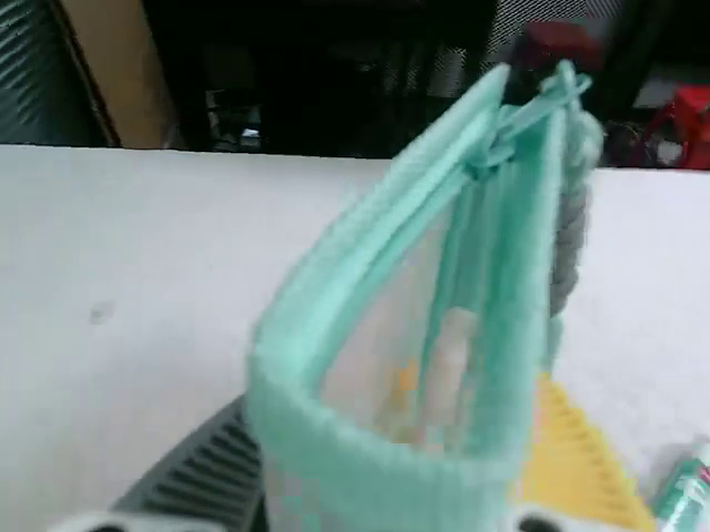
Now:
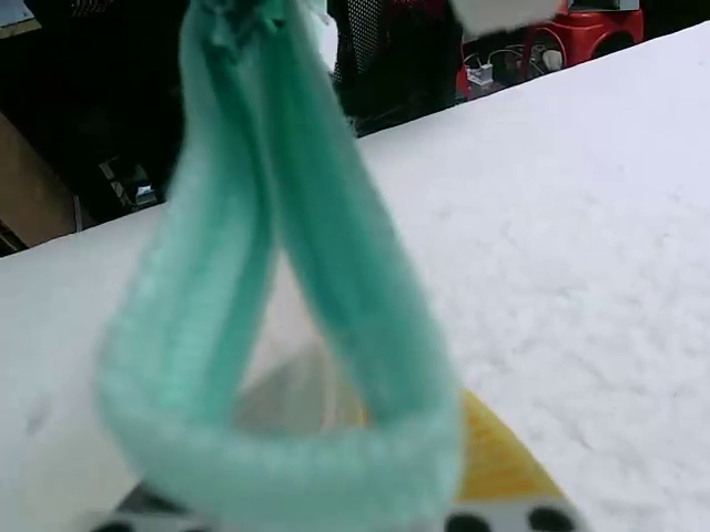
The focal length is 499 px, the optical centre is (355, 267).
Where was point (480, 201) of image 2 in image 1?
[600, 278]
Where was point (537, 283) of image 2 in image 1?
[637, 382]
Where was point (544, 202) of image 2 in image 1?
[665, 304]
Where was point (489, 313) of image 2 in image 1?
[579, 393]
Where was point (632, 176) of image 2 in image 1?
out of view
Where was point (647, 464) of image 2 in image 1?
out of view
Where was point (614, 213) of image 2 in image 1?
out of view
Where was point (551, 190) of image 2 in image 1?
[676, 295]
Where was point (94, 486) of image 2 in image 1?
[161, 403]
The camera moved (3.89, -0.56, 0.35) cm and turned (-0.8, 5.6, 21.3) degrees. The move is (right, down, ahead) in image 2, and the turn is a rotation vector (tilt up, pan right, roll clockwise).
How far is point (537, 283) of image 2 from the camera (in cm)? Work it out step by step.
Same point in image 1: (637, 382)
Lens distortion: small
With the camera's turn undone = (637, 382) rotated by (0.8, -5.6, -21.3) degrees = (596, 273)
Disparity in x = 596 - 537 = 59 px
Pixels from centre = 596 - 355 = 241 px
Depth = (focal length · move right - pixels from centre · move ahead) / disparity = (499 · 3.89 - 241 · 0.35) / 59 = (1941.11 - 84.35) / 59 = 1856.76 / 59 = 31.5 cm
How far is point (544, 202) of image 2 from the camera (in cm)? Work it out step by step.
Same point in image 1: (665, 304)
Lens distortion: small
With the camera's turn undone = (665, 304) rotated by (0.8, -5.6, -21.3) degrees = (594, 195)
Disparity in x = 594 - 544 = 50 px
Pixels from centre = 594 - 355 = 239 px
Depth = (focal length · move right - pixels from centre · move ahead) / disparity = (499 · 3.89 - 239 · 0.35) / 50 = (1941.11 - 83.65) / 50 = 1857.46 / 50 = 37.1 cm
